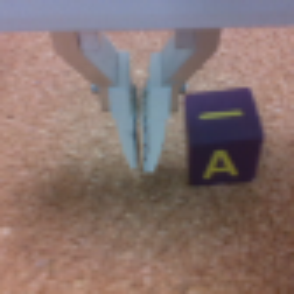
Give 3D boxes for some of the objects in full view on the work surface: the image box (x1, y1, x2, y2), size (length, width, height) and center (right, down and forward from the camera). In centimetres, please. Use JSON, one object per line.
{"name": "purple cube", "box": [186, 88, 262, 186], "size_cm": [3.5, 3.4, 3.6], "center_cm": [3.7, -0.4, 19.0]}

